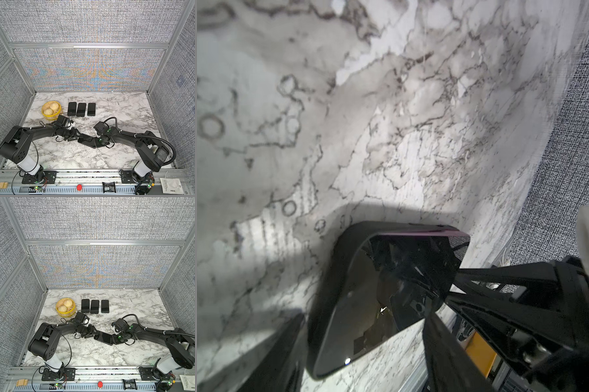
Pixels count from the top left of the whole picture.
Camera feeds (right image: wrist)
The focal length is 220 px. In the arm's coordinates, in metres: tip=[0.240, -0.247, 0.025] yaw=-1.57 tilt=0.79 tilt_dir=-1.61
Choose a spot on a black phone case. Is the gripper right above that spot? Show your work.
Black phone case: pixel (332, 278)
Where the gripper would land: (347, 314)
Gap right in the image ≈ -0.001 m
Gap up in the image ≈ 0.017 m
Image right, in the arm's axes = (cos(yaw), sin(yaw)) = (cos(-1.57), sin(-1.57)) = (0.001, -1.000)
Image up, in the arm's axes = (-sin(yaw), cos(yaw)) = (1.000, 0.001)
Move = gap right × image right + gap up × image up = -0.001 × (0.001, -1.000) + 0.017 × (1.000, 0.001) = (0.017, 0.001) m
Goal = tip + move = (0.240, -0.247) + (0.017, 0.001) = (0.257, -0.246) m
Length of the move = √(0.017² + 0.001²) = 0.017 m
Lined up (within 0.02 m)? 0.017 < 0.02, so yes
